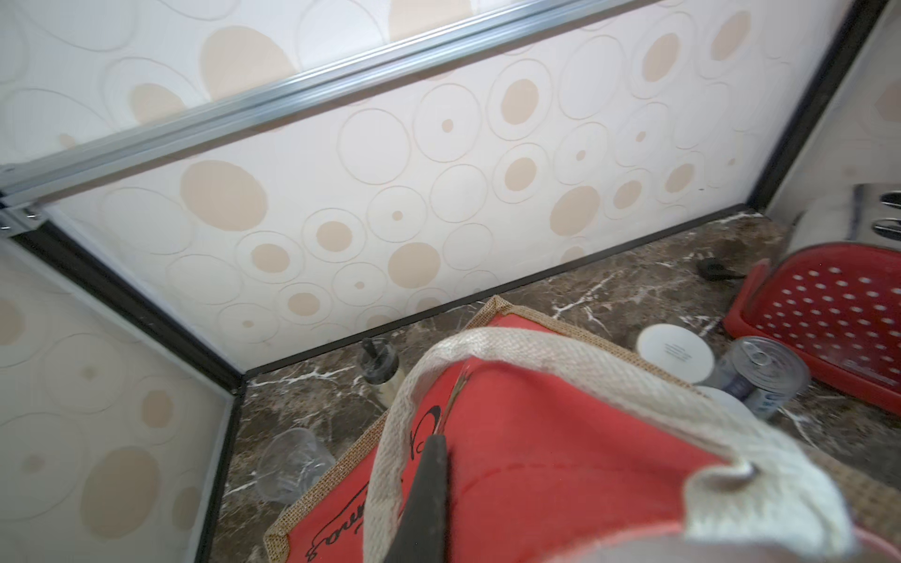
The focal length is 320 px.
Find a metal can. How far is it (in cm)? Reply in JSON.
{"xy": [761, 372], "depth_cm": 38.7}
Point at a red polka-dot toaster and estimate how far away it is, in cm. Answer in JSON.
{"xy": [793, 294], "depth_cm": 40.4}
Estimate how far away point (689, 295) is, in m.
0.57
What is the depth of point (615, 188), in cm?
61.6
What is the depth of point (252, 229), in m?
0.49
